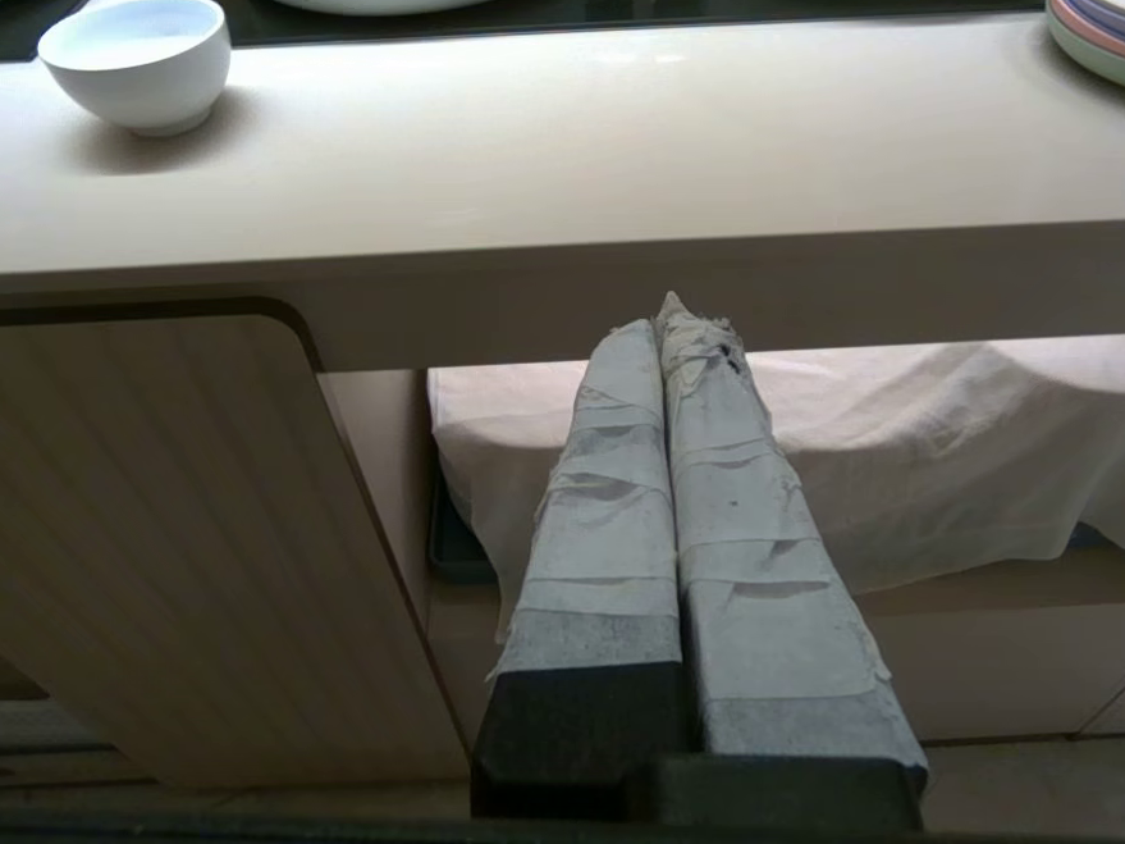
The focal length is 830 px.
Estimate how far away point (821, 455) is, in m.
0.741
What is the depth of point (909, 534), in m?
0.817
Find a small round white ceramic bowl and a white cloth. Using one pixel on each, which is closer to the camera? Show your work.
Small round white ceramic bowl: at (113, 73), depth ≈ 48.3 cm
White cloth: at (973, 445), depth ≈ 74.6 cm
Depths: 48.3 < 74.6
Closer: small round white ceramic bowl
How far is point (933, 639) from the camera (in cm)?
88.6
